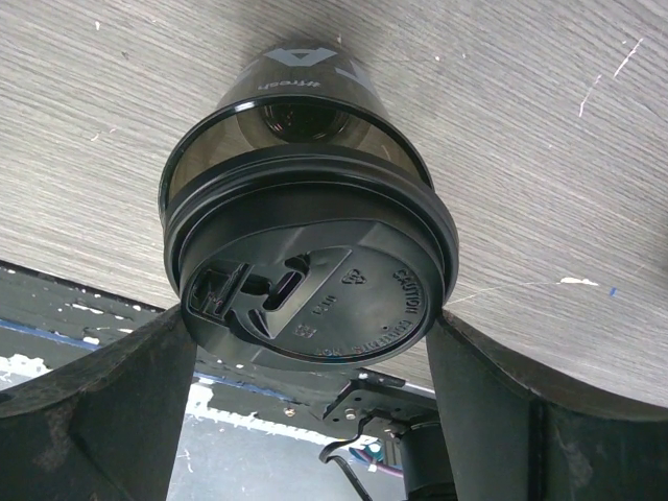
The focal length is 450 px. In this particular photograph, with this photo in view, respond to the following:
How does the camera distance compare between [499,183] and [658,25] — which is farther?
[499,183]

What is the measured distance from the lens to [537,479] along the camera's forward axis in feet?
0.243

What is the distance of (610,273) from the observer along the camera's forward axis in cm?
30.1

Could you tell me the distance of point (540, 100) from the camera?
0.219 m

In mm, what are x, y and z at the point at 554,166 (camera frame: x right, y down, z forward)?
(118, -45, 244)

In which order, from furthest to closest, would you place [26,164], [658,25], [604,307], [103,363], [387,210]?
[604,307] > [26,164] > [658,25] > [387,210] > [103,363]

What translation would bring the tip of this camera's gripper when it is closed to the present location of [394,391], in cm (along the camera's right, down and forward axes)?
(5.9, 10.3, 24.2)

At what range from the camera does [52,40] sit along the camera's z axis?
0.635ft

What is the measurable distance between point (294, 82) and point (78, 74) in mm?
133

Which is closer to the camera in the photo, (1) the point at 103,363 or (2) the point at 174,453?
(1) the point at 103,363

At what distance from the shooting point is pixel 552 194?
0.256 metres

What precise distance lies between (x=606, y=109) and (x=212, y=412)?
375 millimetres

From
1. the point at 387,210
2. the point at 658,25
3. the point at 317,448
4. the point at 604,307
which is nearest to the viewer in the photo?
the point at 387,210

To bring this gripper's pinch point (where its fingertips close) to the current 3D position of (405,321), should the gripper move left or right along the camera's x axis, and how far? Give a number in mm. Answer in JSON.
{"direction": "right", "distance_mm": 28}

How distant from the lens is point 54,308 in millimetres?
312

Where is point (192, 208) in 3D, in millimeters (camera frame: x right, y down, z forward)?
(-36, -11, 113)

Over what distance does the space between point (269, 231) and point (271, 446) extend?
40.6 cm

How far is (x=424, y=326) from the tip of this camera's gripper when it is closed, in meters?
0.037

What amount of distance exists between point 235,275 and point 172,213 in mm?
23

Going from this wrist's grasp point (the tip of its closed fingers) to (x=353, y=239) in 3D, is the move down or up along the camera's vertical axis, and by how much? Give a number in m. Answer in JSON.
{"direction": "up", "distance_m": 0.023}

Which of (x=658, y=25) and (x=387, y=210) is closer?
(x=387, y=210)

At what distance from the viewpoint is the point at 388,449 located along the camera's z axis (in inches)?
17.61

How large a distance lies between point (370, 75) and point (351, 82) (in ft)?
0.231

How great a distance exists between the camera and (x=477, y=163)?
0.793ft

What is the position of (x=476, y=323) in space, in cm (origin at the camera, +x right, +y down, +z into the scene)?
(10.4, 5.3, 33.3)

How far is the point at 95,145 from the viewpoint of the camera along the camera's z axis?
0.228 meters

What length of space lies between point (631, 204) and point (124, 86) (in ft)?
0.915
